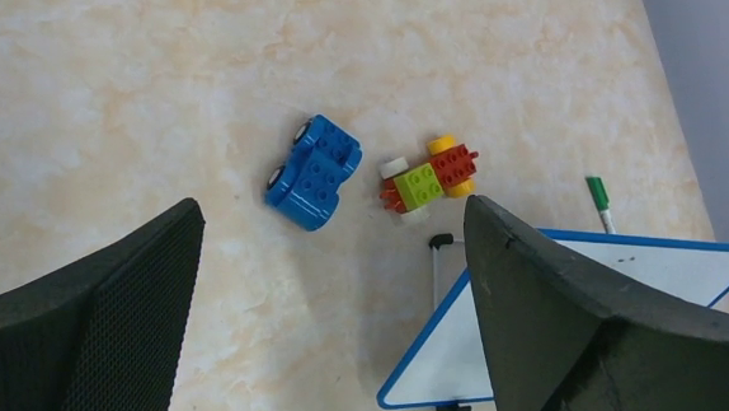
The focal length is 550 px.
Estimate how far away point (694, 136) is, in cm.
78.1
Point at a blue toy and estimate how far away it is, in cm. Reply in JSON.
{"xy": [325, 153], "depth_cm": 48.7}
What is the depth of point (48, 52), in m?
0.428
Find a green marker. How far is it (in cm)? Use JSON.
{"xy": [595, 182], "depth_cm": 65.3}
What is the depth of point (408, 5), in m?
0.598
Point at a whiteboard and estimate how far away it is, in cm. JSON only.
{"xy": [692, 270], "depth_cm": 44.6}
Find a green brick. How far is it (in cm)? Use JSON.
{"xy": [419, 187], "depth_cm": 49.2}
